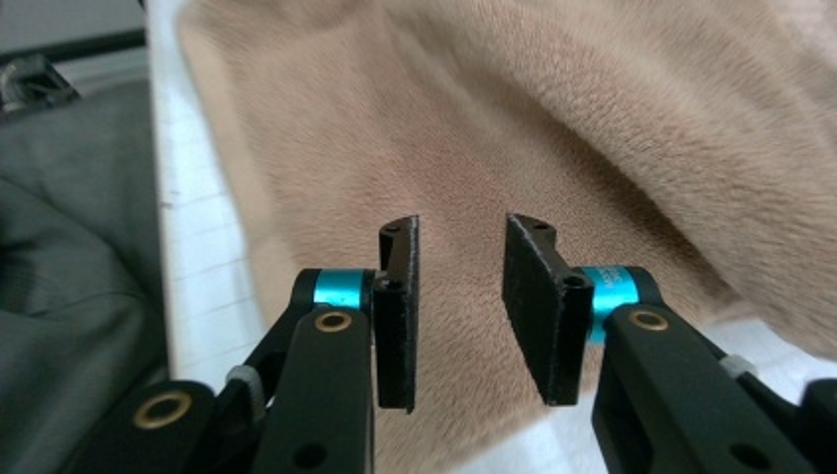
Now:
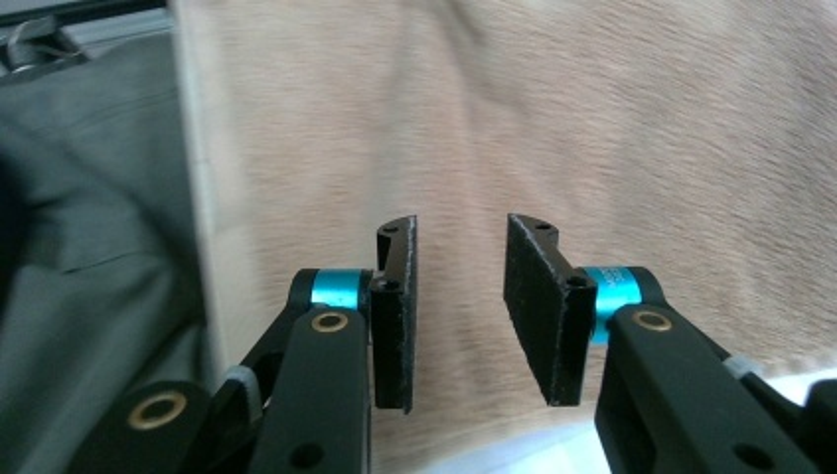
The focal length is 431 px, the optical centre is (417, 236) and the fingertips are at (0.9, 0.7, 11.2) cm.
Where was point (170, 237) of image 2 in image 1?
[142, 276]
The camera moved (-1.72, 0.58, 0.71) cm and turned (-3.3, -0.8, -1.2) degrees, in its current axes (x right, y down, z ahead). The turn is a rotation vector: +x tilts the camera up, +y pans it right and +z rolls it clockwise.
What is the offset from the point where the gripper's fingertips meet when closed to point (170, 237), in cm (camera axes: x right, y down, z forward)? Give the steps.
In image 1: (142, 276)
Lens distortion: small
With the camera's turn undone = (142, 276) rotated by (3.3, 0.8, 1.2) degrees = (151, 245)
Disparity in x = 151 − 170 = -19 px
Pixels from centre = 151 − 417 = -266 px
Depth = (focal length × move right − pixels from centre × move ahead) / disparity = (431 × (-1.72) − (-266) × 0.71) / (-19) = (-741.32 − (-188.86)) / (-19) = -552.46 / (-19) = 29.1 cm
Right of the camera = (x − centre x) × depth / focal length = (170 − 417) × 29.1 / 431 = -16.7 cm
Down from the camera = (y − centre y) × depth / focal length = (237 − 236) × 29.1 / 431 = 0.1 cm
Offset = (right, down, depth) − fingertips = (-16.7, 0.1, 29.1) − (0.9, 0.7, 11.2) = (-17.6, -0.6, 17.9) cm
Would the fingertips close on that exact spot? no
